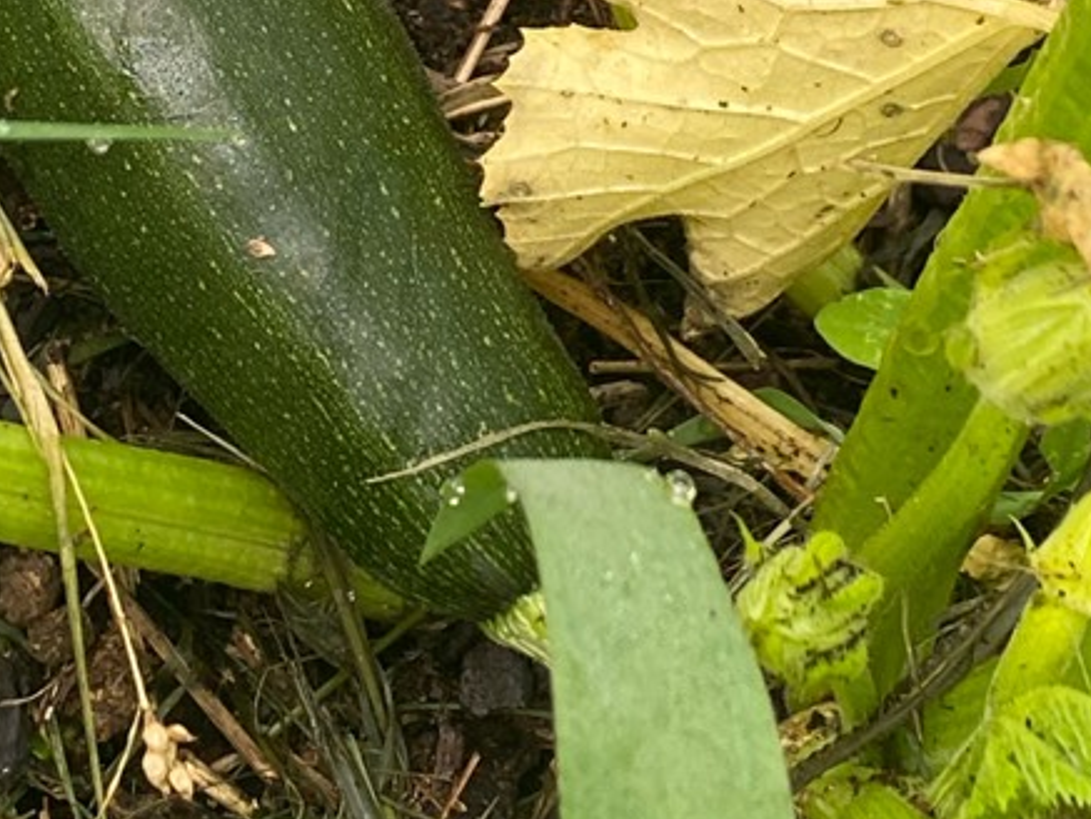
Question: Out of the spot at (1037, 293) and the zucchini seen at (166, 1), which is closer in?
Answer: The spot at (1037, 293).

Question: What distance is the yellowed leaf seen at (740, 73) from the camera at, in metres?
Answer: 0.563 metres.

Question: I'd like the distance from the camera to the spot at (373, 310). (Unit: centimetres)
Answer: 58.7 centimetres.

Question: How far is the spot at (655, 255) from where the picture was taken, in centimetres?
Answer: 62.8 centimetres.

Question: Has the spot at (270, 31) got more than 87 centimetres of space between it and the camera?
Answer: No.

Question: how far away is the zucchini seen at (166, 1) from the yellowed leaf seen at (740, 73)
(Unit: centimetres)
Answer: 11.0 centimetres.

